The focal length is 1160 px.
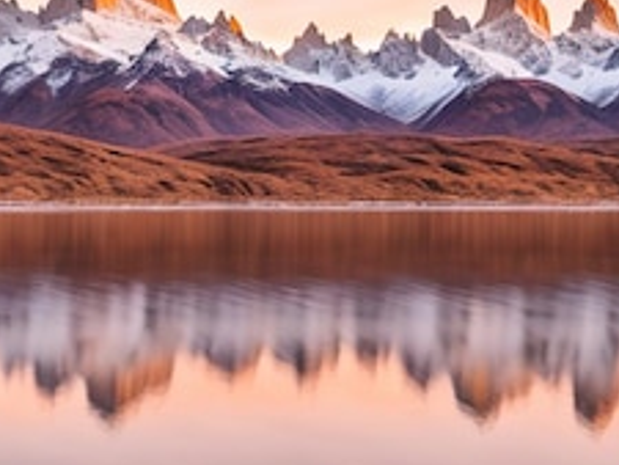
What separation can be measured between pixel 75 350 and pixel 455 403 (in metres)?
12.7

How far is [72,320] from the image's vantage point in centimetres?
4178

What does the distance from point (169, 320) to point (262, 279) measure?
17.9m

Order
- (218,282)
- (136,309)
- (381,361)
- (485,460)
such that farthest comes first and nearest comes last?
(218,282)
(136,309)
(381,361)
(485,460)

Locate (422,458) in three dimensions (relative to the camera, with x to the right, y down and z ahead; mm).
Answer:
(2111, 4232, 21853)

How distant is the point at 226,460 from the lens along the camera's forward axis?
21.5m

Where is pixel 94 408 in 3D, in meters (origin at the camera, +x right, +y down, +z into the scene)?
(-4.85, 3.97, 26.21)

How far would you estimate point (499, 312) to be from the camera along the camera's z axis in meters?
45.9

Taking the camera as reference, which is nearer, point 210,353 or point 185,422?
point 185,422

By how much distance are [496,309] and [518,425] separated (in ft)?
72.9

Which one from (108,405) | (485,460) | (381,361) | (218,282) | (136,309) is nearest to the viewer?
(485,460)

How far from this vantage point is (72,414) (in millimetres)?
25521

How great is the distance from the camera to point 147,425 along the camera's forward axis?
24475mm

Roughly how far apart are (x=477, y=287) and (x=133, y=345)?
24549 millimetres

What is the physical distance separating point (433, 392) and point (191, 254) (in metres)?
51.6

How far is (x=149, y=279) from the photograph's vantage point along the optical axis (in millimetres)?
59395

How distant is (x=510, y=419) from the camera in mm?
25401

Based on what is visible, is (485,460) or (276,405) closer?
(485,460)

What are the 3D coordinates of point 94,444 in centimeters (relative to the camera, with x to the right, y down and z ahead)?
(-416, 410, 2250)

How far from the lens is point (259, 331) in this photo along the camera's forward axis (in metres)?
39.6

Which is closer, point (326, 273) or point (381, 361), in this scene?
point (381, 361)

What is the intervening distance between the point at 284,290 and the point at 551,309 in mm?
13129

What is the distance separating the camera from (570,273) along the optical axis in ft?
213
